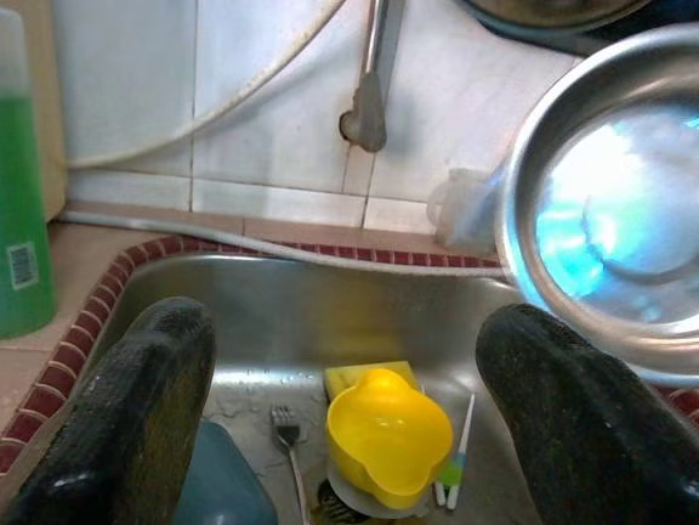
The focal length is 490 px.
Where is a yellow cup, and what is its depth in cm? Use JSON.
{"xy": [386, 435], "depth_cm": 42.2}
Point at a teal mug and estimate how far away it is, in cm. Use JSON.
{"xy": [215, 517], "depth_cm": 31.0}
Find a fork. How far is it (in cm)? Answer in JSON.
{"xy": [293, 467], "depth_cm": 43.7}
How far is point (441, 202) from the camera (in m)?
0.538
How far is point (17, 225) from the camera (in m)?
0.267
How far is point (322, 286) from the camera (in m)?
0.486
